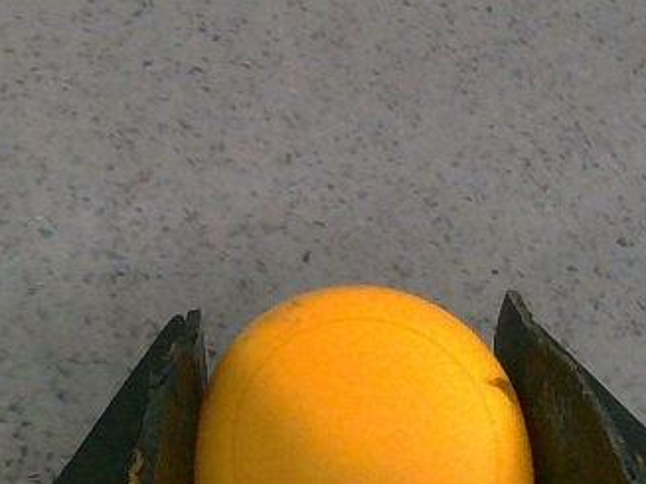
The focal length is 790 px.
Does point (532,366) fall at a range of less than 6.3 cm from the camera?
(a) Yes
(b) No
b
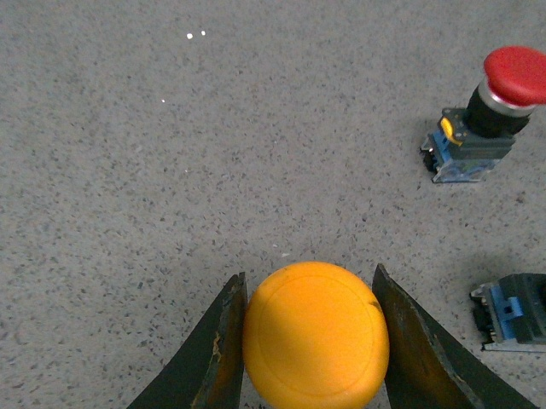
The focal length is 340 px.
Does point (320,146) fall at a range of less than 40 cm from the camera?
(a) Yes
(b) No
a
